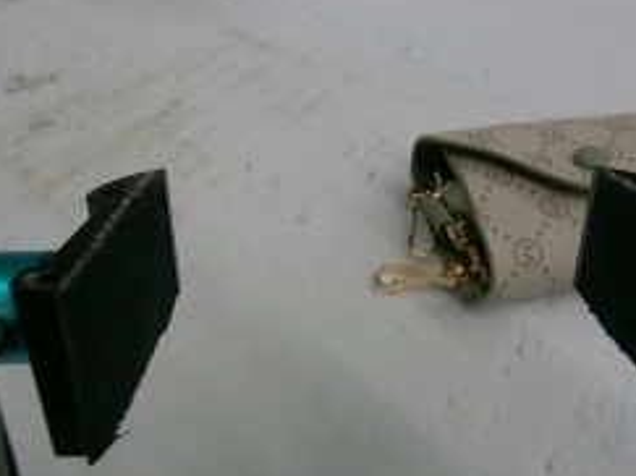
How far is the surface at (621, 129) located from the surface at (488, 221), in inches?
Roughly 2.4 in.
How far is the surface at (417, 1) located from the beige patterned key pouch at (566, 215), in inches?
Roughly 6.7 in.
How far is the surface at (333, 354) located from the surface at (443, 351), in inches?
Roughly 1.2 in.
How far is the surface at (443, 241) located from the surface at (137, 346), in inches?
Roughly 4.5 in.
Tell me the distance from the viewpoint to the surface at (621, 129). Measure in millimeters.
Roughly 182 mm.
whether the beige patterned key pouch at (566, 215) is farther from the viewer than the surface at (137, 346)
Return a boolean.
True
